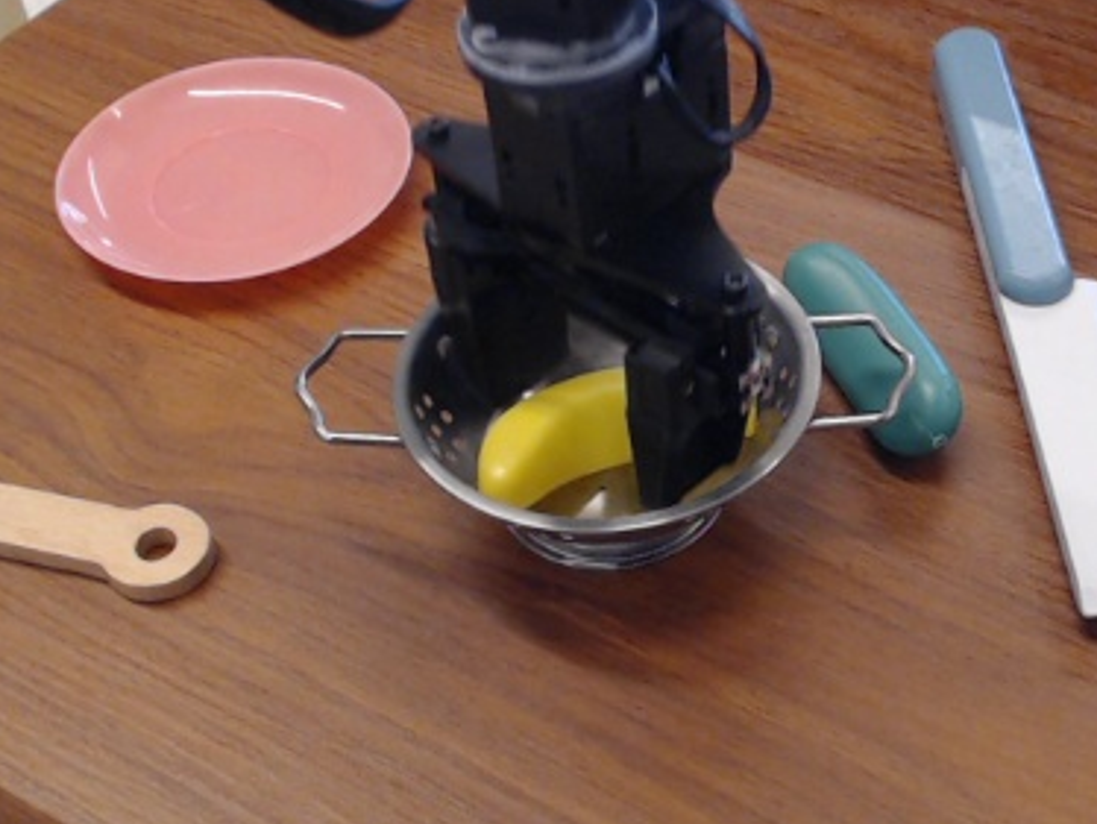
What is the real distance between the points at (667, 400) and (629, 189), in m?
0.045
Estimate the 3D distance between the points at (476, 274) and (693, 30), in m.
0.082
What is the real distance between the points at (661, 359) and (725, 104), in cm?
5.8
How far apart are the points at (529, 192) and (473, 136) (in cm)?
4.0
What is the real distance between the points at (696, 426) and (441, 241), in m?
0.075
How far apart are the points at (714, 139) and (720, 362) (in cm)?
5.0
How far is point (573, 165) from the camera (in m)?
0.356
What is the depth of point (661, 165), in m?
0.376
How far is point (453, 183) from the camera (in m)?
0.413
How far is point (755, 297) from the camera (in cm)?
35.9
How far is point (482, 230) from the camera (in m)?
0.408
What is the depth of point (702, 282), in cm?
36.3
